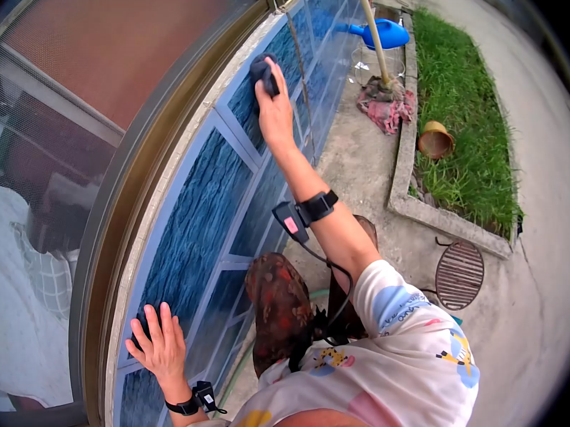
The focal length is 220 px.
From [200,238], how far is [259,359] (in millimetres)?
349

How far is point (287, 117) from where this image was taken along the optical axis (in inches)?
11.81

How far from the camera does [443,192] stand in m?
0.749

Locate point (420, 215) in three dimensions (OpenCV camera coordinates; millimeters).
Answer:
(555, 6, 775)

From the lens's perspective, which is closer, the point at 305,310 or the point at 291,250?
the point at 305,310

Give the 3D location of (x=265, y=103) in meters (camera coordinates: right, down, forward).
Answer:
(-0.024, -0.158, 0.285)

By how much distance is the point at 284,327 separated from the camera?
45.6 cm

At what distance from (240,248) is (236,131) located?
10.22 inches

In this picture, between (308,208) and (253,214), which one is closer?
(308,208)

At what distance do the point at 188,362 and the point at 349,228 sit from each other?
47.0 centimetres

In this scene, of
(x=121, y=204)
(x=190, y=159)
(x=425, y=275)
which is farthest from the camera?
(x=425, y=275)

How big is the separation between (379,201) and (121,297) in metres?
0.922

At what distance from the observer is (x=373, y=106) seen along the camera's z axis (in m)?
0.911

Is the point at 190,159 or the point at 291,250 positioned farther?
the point at 291,250

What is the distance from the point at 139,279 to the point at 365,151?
98.0 centimetres

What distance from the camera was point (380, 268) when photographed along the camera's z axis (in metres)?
0.275

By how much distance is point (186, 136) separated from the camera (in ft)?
0.773

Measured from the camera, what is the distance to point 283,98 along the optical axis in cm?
29.2

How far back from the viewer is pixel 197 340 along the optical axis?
0.408m

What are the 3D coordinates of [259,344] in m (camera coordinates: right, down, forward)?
(-0.054, 0.311, 0.450)

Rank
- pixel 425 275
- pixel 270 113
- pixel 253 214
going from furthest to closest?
pixel 425 275
pixel 253 214
pixel 270 113

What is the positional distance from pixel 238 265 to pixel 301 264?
1.475 ft

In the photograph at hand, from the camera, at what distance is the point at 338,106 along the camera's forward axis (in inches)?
39.83
